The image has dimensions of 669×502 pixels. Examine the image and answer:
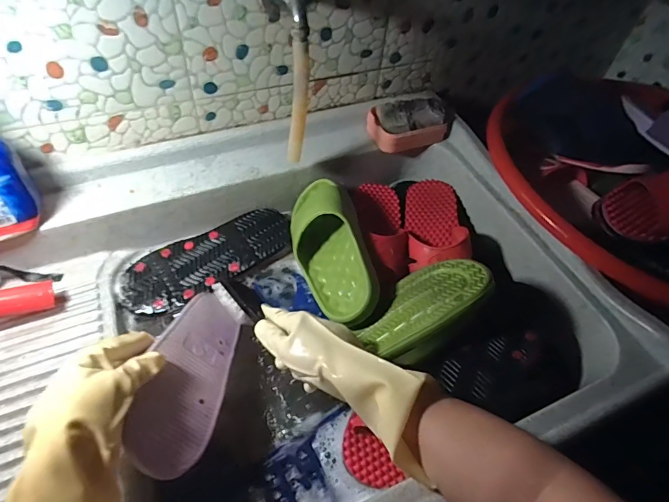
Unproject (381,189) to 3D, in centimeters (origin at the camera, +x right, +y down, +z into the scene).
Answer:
(8.0, -10.6, 72.2)

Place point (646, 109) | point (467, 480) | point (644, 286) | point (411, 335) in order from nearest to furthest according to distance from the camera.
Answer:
point (467, 480) → point (411, 335) → point (644, 286) → point (646, 109)

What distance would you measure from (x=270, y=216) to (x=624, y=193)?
0.492 m

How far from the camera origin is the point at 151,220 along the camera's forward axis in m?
0.600

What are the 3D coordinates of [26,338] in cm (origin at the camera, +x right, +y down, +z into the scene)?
(-37.0, 10.5, 50.6)

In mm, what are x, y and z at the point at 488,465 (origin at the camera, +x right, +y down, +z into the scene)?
(127, 177, 348)

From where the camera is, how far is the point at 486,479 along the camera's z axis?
1.134 feet

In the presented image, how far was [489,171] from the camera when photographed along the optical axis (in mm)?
642

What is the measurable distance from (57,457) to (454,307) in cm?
38.7

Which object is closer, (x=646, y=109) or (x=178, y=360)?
(x=178, y=360)

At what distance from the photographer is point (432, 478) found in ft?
1.230

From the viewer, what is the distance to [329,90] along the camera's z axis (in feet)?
2.180

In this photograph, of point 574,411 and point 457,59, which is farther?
point 457,59

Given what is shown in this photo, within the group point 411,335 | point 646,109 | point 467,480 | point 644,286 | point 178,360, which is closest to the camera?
point 467,480

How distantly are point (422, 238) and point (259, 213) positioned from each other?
0.844 feet

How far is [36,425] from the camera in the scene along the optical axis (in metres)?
0.323

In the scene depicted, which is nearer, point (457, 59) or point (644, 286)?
point (644, 286)

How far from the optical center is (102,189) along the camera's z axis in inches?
23.04

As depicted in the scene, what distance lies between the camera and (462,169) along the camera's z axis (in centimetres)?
67.4

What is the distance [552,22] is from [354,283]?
1.987 ft

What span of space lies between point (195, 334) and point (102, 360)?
0.393ft

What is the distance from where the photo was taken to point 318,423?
1.634ft

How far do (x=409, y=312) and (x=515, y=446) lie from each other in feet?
0.654
